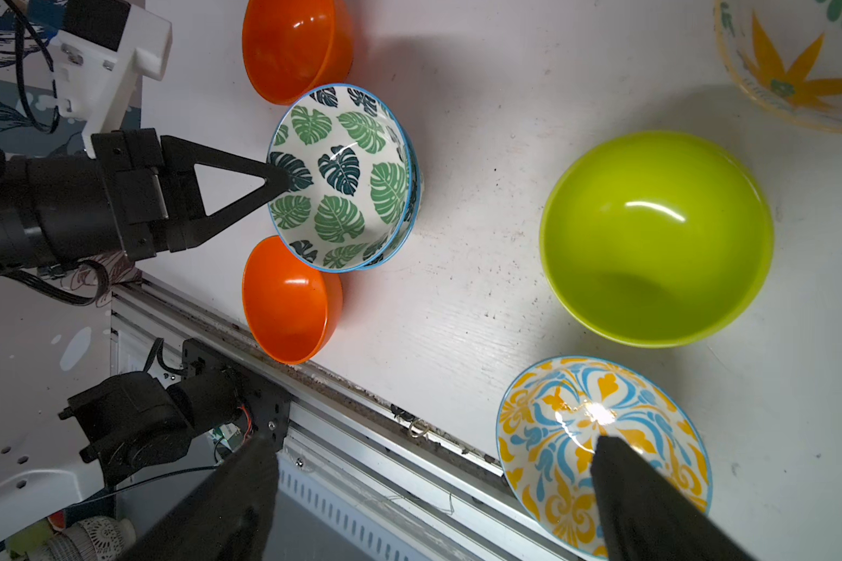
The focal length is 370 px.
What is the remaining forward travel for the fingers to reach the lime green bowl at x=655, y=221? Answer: 157 millimeters.
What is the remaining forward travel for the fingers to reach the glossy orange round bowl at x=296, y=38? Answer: 330 millimeters.
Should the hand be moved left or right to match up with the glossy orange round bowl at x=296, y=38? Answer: Left.
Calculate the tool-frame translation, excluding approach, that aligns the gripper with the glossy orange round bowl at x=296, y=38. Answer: Left 132 millimeters, up 100 millimeters.
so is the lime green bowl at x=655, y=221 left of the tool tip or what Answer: Nope.
